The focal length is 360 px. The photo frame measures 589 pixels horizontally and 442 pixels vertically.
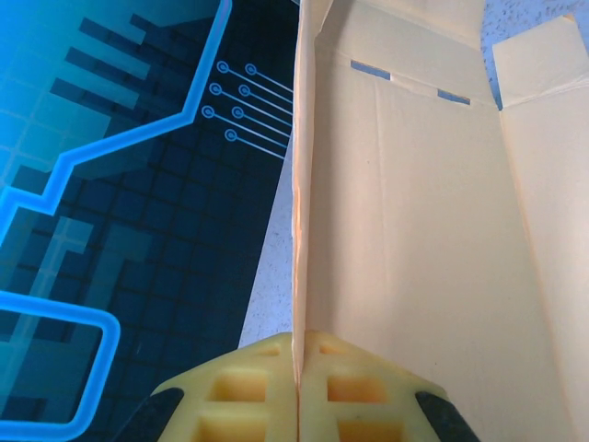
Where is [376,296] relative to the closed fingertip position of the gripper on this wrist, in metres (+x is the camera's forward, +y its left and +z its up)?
(0.029, -0.027, 0.008)

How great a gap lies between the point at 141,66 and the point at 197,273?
0.888 ft

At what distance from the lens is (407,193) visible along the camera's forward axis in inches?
5.50

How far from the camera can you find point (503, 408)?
128 mm

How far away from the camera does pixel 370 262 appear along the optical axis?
0.126 m

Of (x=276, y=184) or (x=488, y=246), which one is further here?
(x=276, y=184)

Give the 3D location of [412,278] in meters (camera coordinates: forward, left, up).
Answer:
(0.130, -0.043, -0.021)

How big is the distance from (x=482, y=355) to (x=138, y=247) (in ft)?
1.268

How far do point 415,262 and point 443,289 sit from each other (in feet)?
0.048

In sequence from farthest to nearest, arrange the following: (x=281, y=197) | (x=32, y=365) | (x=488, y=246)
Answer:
(x=281, y=197)
(x=32, y=365)
(x=488, y=246)

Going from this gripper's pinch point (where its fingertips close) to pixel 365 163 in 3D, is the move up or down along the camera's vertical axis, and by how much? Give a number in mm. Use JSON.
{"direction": "up", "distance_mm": 56}

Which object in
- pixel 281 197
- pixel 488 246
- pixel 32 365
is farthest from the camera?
pixel 281 197

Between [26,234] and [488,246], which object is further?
[26,234]

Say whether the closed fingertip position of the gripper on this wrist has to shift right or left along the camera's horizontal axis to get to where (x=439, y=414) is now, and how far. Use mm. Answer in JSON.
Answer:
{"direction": "right", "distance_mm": 22}

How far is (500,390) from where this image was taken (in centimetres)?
12.9

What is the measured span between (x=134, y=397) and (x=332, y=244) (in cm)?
38.7

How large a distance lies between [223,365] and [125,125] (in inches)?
17.09

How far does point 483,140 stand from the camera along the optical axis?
0.528ft

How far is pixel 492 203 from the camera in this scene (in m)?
0.151

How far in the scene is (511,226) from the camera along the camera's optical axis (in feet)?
0.496

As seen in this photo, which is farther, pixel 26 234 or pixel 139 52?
pixel 139 52

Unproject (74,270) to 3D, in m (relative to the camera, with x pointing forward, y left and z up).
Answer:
(0.388, 0.241, -0.054)

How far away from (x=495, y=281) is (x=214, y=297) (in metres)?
0.370

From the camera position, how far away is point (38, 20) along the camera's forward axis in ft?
1.324

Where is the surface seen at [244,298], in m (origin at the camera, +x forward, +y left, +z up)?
(0.473, 0.066, -0.103)

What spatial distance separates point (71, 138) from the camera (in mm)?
404

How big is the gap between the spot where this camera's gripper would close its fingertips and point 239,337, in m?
0.394
